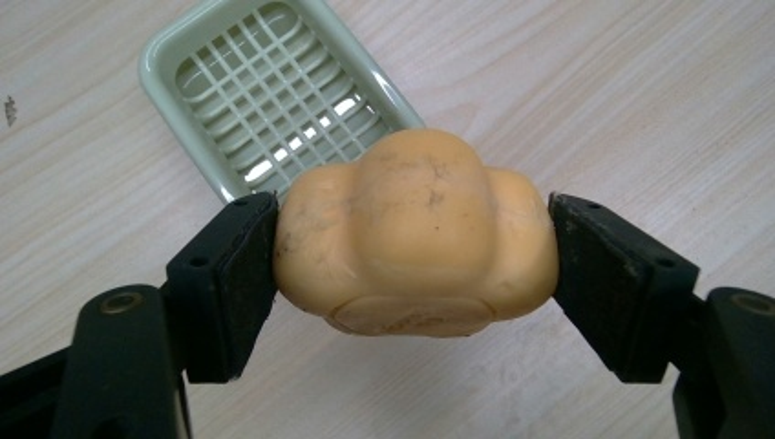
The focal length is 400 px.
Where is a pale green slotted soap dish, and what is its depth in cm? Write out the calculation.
Location: (278, 101)
Opposite edges: (188, 150), (351, 35)
Apparent span = √((351 - 188)² + (150 - 35)²) = 199 px
True span ≈ 8.5 cm
Depth = focal length · true span / apparent span = 400 · 8.5 / 199 = 17.1 cm
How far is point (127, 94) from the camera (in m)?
0.20
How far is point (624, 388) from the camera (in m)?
0.18
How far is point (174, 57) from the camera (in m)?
0.17
